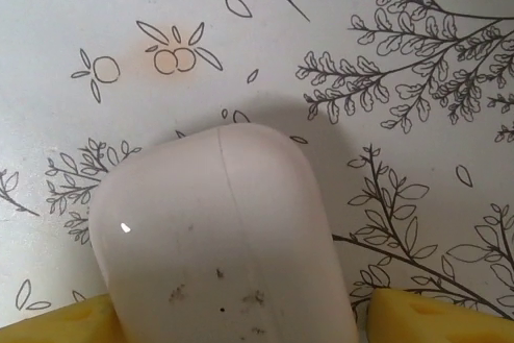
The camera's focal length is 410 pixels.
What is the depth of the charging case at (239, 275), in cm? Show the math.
Actual size ≈ 4.5 cm
Edge pixels: (118, 313), (333, 246)
Size in the image = √((333 − 118)² + (313 − 246)²) = 225 px
Distance from the camera = focal length × actual size / size in the image = 410 × 4.5 / 225 = 8.2 cm
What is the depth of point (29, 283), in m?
0.093
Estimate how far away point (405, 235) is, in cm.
9.1
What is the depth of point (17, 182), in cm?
8.9
